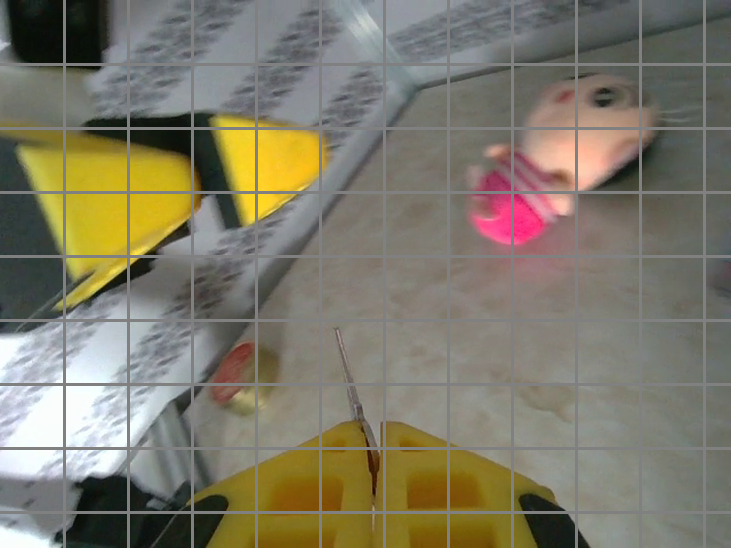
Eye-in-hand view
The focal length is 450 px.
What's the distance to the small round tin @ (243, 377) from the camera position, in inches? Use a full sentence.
As far as I can tell, the small round tin @ (243, 377) is 22.7 inches from the camera.
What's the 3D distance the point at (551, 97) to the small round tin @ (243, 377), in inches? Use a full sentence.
The estimated distance from the small round tin @ (243, 377) to the point at (551, 97) is 18.4 inches.
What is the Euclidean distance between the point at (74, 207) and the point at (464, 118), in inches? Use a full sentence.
The point at (464, 118) lies at a distance from the point at (74, 207) of about 25.4 inches.
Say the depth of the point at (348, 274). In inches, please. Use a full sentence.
Along the camera's viewing axis, the point at (348, 274) is 24.9 inches out.
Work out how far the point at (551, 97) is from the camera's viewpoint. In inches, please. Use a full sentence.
The camera is separated from the point at (551, 97) by 15.7 inches.
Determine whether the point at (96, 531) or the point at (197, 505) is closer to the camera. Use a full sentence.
Between the point at (96, 531) and the point at (197, 505), the lens is nearest to the point at (197, 505).
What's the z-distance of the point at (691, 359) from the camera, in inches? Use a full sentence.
The point at (691, 359) sits 11.6 inches from the camera.
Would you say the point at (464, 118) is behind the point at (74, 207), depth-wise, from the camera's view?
Yes.
